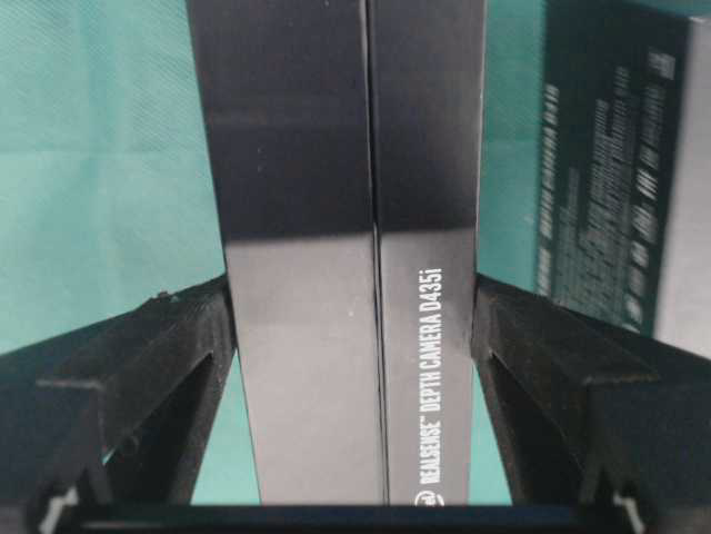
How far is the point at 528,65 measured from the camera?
23.3cm

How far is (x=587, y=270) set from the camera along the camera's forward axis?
0.214 metres

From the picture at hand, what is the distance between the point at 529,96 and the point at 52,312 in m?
0.183

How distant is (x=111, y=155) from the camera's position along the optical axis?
0.230m

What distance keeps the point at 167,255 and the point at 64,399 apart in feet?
0.524

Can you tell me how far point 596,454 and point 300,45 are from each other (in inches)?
3.28

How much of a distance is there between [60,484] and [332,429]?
87 mm

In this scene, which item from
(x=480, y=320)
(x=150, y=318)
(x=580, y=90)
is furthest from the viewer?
(x=580, y=90)

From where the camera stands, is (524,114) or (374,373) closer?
(374,373)

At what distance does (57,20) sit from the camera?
210 millimetres

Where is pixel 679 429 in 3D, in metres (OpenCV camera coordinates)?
(0.042, 0.021, 0.088)

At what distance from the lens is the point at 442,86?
133 mm

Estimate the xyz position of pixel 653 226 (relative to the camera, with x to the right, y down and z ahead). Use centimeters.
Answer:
(7.4, -0.8, 16.9)

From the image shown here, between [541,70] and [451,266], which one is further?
[541,70]

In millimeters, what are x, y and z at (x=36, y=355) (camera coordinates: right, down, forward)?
(-46, 14, 106)

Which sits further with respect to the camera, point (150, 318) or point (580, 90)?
point (580, 90)

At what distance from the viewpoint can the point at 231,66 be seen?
12.7 cm

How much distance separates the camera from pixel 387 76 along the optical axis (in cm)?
13.1

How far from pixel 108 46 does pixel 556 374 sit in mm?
172

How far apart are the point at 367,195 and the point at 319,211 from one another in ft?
0.033

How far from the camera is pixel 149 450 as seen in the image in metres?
0.130

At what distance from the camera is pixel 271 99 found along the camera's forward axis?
0.131 metres

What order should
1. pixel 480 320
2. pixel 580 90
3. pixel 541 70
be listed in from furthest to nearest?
pixel 541 70, pixel 580 90, pixel 480 320
